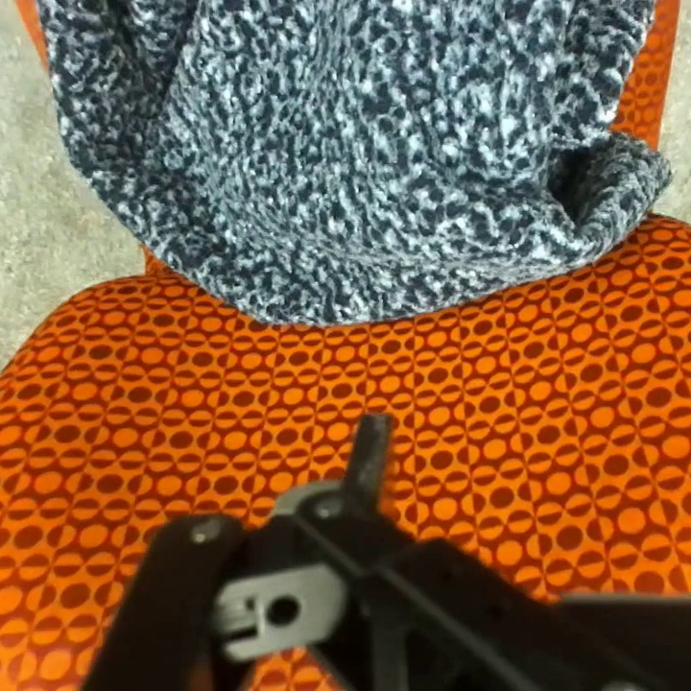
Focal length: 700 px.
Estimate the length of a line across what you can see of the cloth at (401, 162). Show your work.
Actual span ≈ 38.9 cm
Opposite edges: (72, 162), (665, 162)
Span in pixels = 665 - 72 = 593 px
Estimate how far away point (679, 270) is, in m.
0.409
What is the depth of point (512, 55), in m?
0.333
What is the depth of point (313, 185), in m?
0.397
